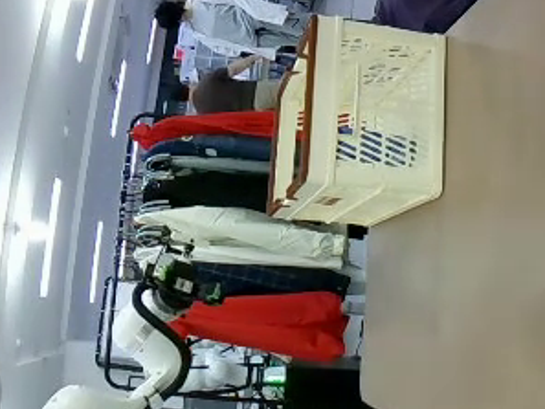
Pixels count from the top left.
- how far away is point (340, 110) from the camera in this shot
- Roughly 0.91 meters from the viewpoint.
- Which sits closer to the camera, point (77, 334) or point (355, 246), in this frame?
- I'd say point (355, 246).
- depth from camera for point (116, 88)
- That's 6.32 meters.
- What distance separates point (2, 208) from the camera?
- The camera is 4.31 meters from point (2, 208).
